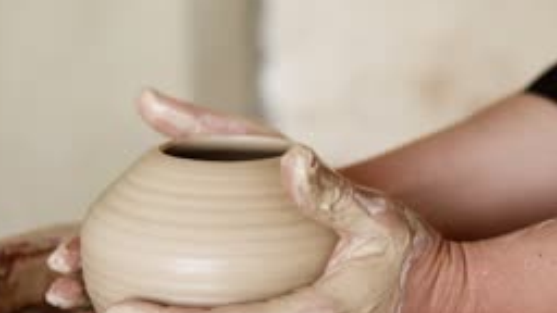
How far does the clay pot @ (201, 227) sit from point (364, 311)?
99 mm
Give the depth of the clay pot @ (201, 227) relative to the camera.
913 mm
depth from camera for point (436, 305)
904 mm
distance from camera to point (164, 177)?
931 mm
Under 2000 mm from the camera, point (366, 261)? Reply YES or NO.
YES
What distance is point (364, 311) from the camera at?
875 mm
